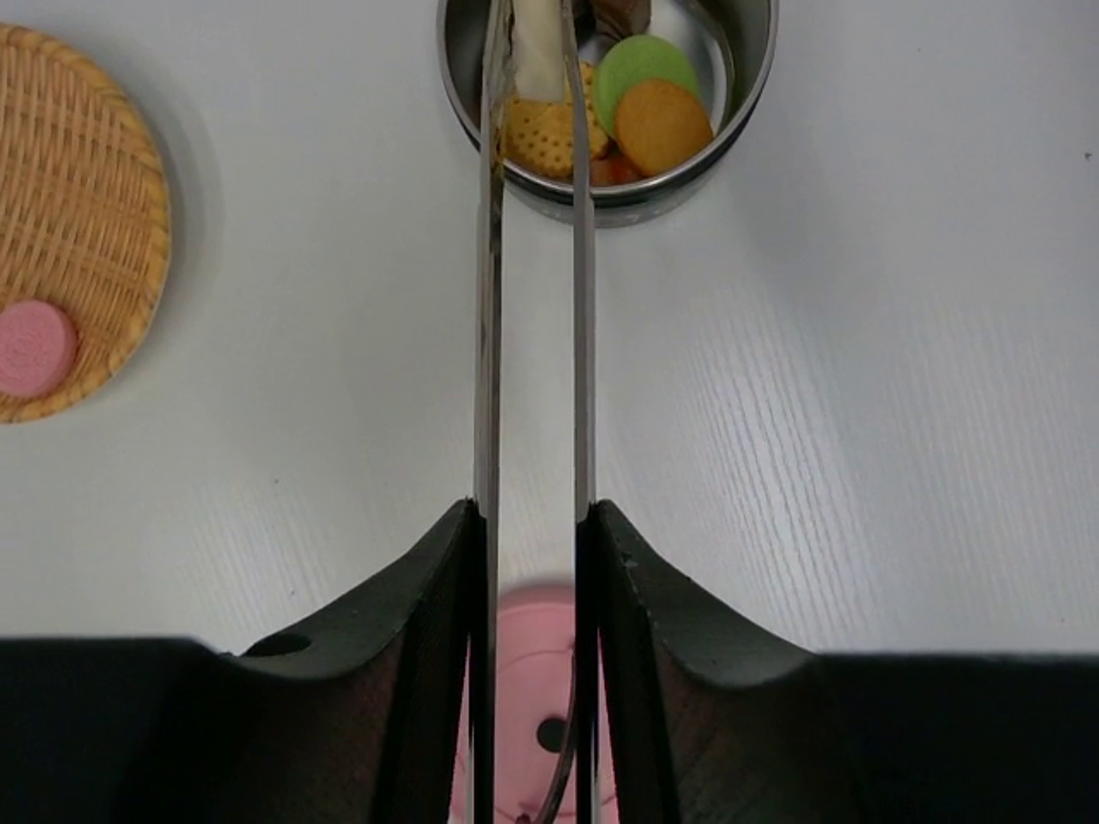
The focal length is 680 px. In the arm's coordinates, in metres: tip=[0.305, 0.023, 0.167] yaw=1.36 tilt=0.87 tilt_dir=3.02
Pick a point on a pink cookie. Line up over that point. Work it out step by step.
Pink cookie: at (36, 330)
Spot straight below the gripper: (575, 460)
Error right in the image ≈ -0.242 m
Error up in the image ≈ 0.058 m
Image right, in the arm's axes = (cos(yaw), sin(yaw)) = (cos(1.36), sin(1.36)) = (0.209, 0.978)
Image up, in the arm's axes = (-sin(yaw), cos(yaw)) = (-0.978, 0.209)
Move = error right × image right + error up × image up = -0.242 × (0.209, 0.978) + 0.058 × (-0.978, 0.209) = (-0.107, -0.225) m
New position = tip + move = (0.305, 0.023) + (-0.107, -0.225) = (0.198, -0.202) m
Distance to move = √((-0.107)² + (-0.225)²) = 0.249 m
Lined up to begin with (within 0.02 m)? 0.249 ≥ 0.02, so no
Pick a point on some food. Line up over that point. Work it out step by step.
Food: at (661, 124)
Spot straight below the gripper: (575, 460)
Error right in the image ≈ 0.035 m
Error up in the image ≈ 0.131 m
Image right, in the arm's axes = (cos(yaw), sin(yaw)) = (cos(1.36), sin(1.36)) = (0.209, 0.978)
Image up, in the arm's axes = (-sin(yaw), cos(yaw)) = (-0.978, 0.209)
Move = error right × image right + error up × image up = 0.035 × (0.209, 0.978) + 0.131 × (-0.978, 0.209) = (-0.121, 0.062) m
New position = tip + move = (0.305, 0.023) + (-0.121, 0.062) = (0.184, 0.085) m
Distance to move = √((-0.121)² + 0.062²) = 0.136 m
Lined up to begin with (within 0.02 m)? 0.136 ≥ 0.02, so no
